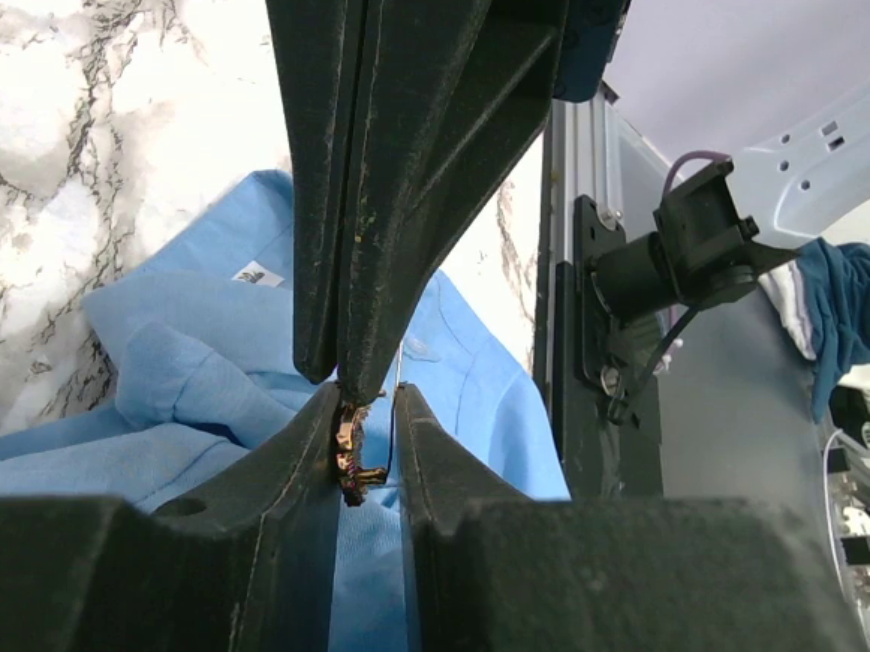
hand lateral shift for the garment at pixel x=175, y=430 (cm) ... 5 to the left
